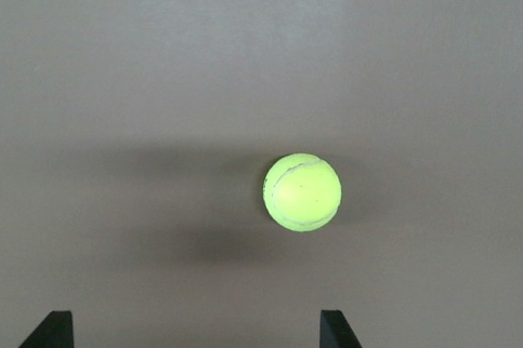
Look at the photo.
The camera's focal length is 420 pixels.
What lateral offset separates the yellow-green tennis ball at (301,184) from the gripper's fingertips?

7.3cm to the right

In gripper-forward terms, how far away is the yellow-green tennis ball at (301,184) from the tips?

18.3cm

To aim at the yellow-green tennis ball at (301,184), must I shift up or down in what my camera sees?

up

